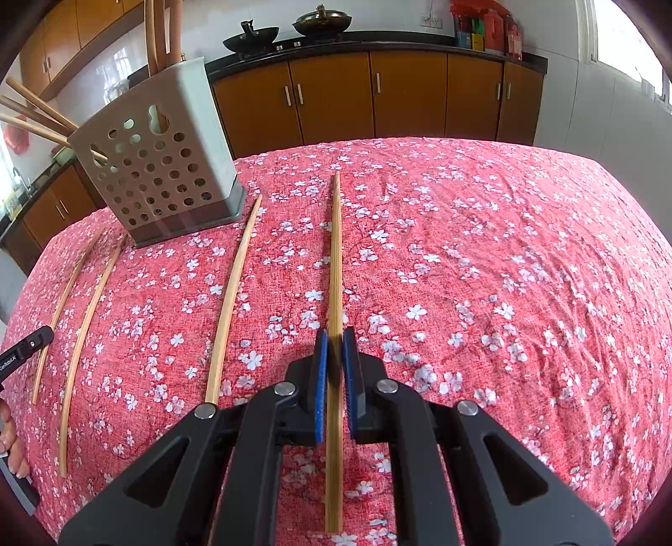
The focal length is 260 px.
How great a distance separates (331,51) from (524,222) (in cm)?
124.0

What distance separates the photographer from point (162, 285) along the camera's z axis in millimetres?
177

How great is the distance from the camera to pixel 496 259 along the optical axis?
15.9 cm

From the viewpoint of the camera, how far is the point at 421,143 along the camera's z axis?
0.952 feet

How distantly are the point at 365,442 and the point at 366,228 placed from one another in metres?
0.152

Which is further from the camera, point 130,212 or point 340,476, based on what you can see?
point 130,212

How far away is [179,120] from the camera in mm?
138

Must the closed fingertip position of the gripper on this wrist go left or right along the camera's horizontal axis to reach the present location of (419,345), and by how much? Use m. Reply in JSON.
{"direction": "right", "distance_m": 0.043}

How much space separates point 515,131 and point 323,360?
191.3 cm

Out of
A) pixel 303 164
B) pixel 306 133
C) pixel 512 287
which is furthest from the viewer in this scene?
pixel 306 133

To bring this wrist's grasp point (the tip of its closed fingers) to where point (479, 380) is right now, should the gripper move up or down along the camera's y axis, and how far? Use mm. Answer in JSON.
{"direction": "down", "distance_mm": 18}

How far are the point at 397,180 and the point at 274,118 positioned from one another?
1.196 meters

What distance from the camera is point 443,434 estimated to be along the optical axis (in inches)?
2.52

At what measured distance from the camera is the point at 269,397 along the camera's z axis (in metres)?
0.073

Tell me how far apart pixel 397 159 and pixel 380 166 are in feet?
0.086

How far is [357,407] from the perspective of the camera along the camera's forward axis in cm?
7.3

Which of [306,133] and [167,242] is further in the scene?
[306,133]

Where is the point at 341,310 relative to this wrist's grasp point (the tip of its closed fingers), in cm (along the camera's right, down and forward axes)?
(0.2, -1.5, 1.6)

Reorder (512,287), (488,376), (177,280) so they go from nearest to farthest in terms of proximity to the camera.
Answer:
(488,376) < (512,287) < (177,280)

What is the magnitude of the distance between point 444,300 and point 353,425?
0.100m

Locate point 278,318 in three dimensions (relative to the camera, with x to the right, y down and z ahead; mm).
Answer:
(-33, 27, 148)

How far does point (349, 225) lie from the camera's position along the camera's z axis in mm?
196

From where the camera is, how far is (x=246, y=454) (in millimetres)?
50

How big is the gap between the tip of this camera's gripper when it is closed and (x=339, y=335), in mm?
5

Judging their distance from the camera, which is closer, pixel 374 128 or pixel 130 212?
pixel 130 212

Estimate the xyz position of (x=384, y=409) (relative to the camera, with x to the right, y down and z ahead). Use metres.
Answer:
(0.015, 0.043, 0.073)

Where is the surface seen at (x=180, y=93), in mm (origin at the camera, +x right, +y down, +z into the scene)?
(-106, -123, 121)
